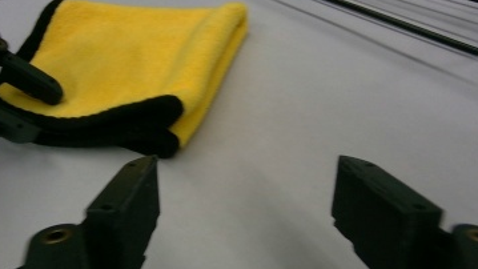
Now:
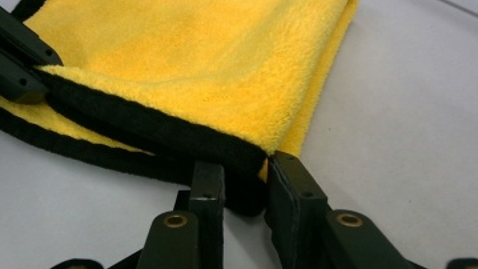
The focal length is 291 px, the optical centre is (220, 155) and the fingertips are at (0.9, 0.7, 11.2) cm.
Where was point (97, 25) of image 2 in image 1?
[76, 63]
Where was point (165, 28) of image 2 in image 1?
[122, 58]
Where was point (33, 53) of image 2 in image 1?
[44, 83]
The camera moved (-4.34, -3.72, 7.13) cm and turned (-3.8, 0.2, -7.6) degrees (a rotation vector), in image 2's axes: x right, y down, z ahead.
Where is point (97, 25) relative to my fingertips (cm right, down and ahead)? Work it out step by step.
Match in image 1: (76, 63)
Lens distortion: small, but the point shifts too little to triangulate reliably
Estimated depth ≈ 17.0 cm
Right of the camera = (x - centre x) · depth / focal length = (97 - 220) · 17.0 / 291 = -7.2 cm
Down from the camera = (y - centre y) · depth / focal length = (25 - 155) · 17.0 / 291 = -7.6 cm
Offset = (right, down, depth) - fingertips = (-7.2, -7.6, 17.0) - (0.9, 0.7, 11.2) = (-8.1, -8.3, 5.8) cm
Between the fingers? no
